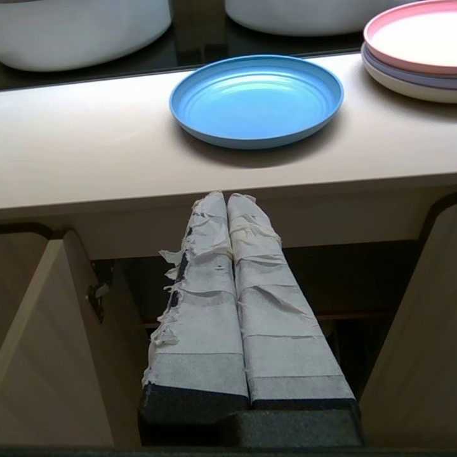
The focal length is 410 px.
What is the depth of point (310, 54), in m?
0.580
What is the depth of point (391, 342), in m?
0.613
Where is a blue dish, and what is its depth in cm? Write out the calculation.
Location: (254, 102)
Edge pixels: (170, 102), (341, 102)
Apparent size = 341 - 170 = 171 px
Actual size: about 19.5 cm
Distance = focal length * actual size / apparent size = 410 * 19.5 / 171 = 46.8 cm
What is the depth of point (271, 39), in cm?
63.1
